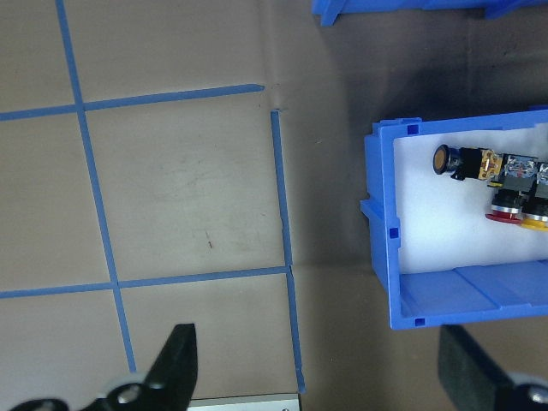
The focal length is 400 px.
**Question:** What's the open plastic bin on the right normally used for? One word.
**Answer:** Storage

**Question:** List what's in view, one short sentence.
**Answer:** There's a blue bin with a white liner holding some push-button-like parts, part of another blue plastic item at the top, blue tape lines, a white edge at the bottom and two black gripper fingers.

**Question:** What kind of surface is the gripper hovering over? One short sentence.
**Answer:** It's a flat tan-brown surface with a grid marked on part of it.

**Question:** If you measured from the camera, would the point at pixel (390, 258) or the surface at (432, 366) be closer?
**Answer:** the point at pixel (390, 258)

